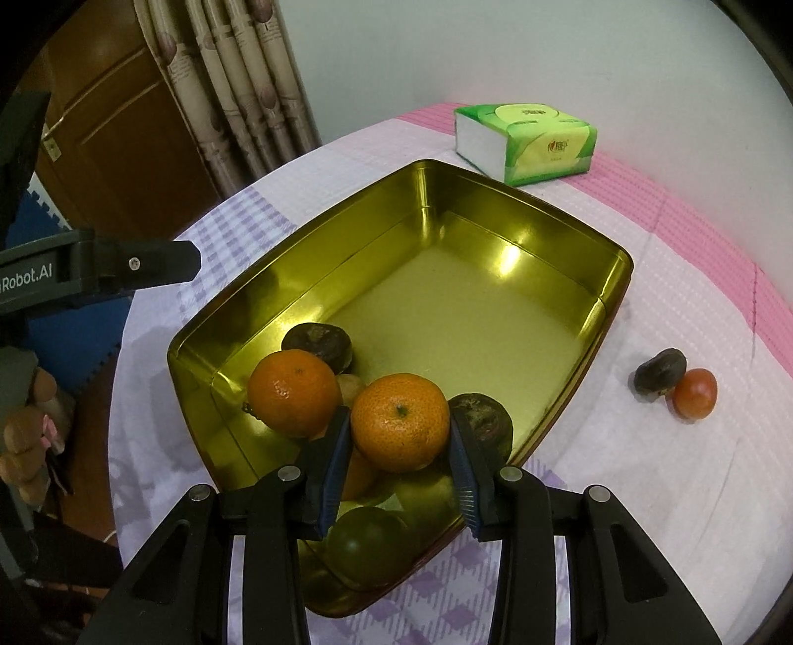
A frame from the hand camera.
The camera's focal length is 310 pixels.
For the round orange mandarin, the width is 3.6 centimeters.
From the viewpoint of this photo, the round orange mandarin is 10.2 centimeters away.
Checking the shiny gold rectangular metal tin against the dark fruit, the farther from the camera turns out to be the shiny gold rectangular metal tin.
